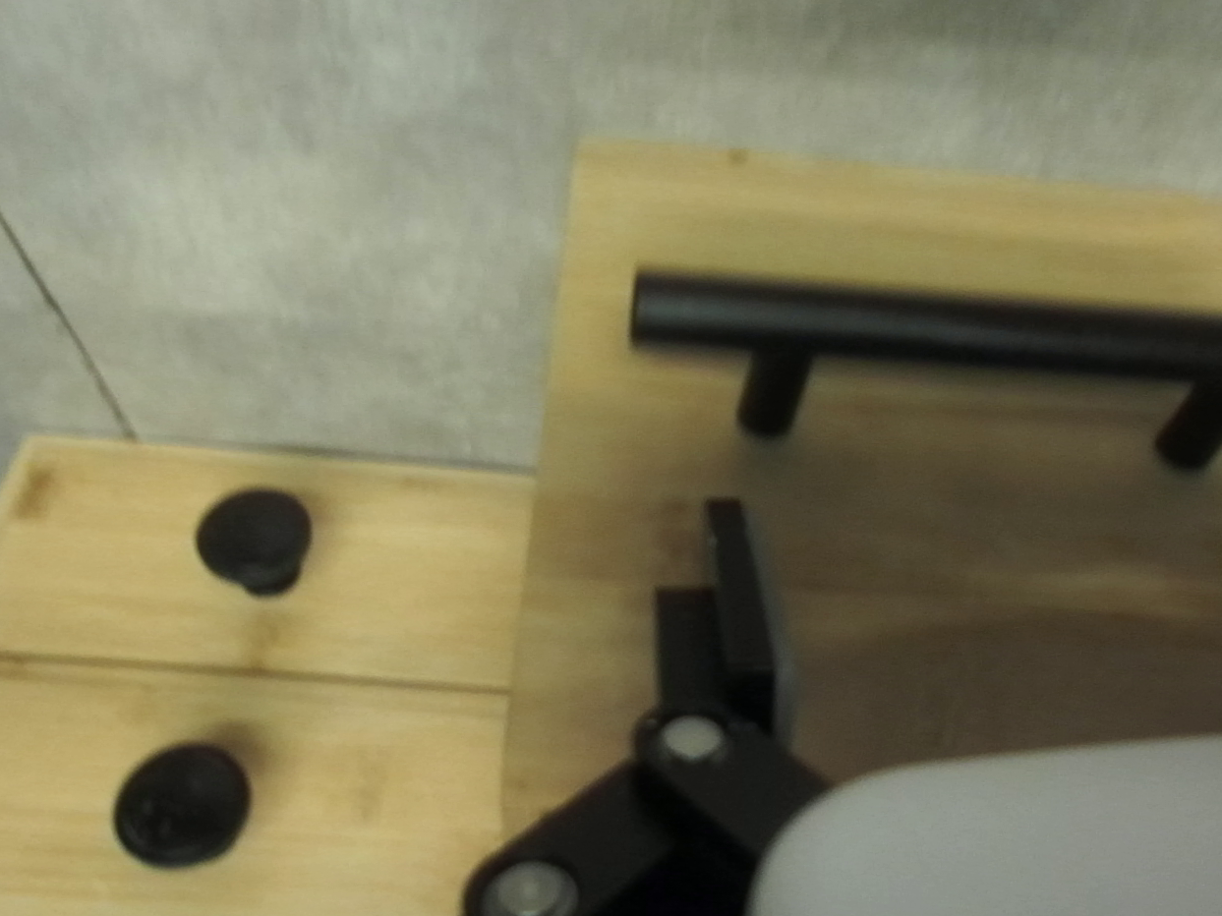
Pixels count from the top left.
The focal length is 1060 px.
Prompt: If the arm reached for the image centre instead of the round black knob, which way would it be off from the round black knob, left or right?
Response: Right.

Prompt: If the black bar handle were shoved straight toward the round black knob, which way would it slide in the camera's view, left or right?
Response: Left.

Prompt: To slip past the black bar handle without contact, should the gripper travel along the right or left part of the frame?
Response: Left.

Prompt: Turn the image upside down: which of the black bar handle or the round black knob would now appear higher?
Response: The round black knob.

